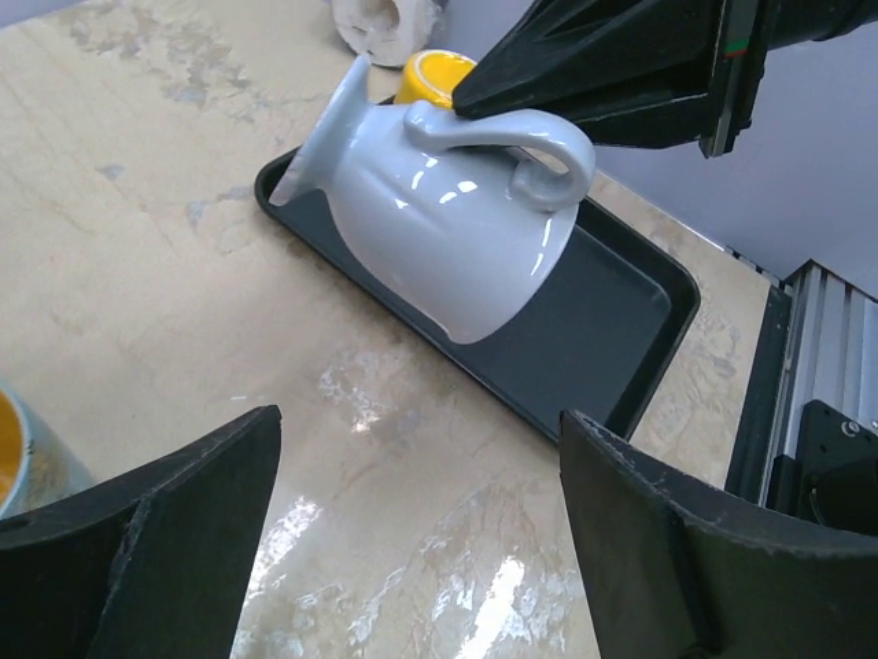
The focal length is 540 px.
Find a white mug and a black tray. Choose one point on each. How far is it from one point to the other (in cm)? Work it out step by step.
White mug: pixel (458, 220), depth: about 19.0 cm
Black tray: pixel (590, 349), depth: about 43.7 cm
Difference across the image: about 12.5 cm
Depth difference = 43.7 - 19.0 = 24.7 cm
Distance = sqrt(difference across the image^2 + depth difference^2) = sqrt(12.5^2 + 24.7^2) = 27.7 cm
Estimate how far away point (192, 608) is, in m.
0.095
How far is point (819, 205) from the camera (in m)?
0.540
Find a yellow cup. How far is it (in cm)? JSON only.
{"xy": [431, 72], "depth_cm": 43.8}
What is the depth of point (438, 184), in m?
0.189
